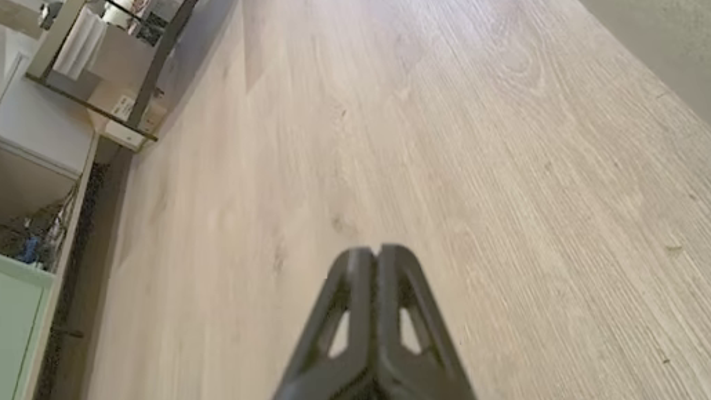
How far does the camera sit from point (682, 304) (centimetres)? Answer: 57.2 centimetres
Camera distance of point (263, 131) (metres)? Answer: 1.573 metres
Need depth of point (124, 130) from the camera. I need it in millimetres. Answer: 2431 millimetres
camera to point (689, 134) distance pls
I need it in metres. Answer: 0.623 metres
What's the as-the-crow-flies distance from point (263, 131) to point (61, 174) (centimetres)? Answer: 104.9 centimetres
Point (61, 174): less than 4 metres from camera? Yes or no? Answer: yes
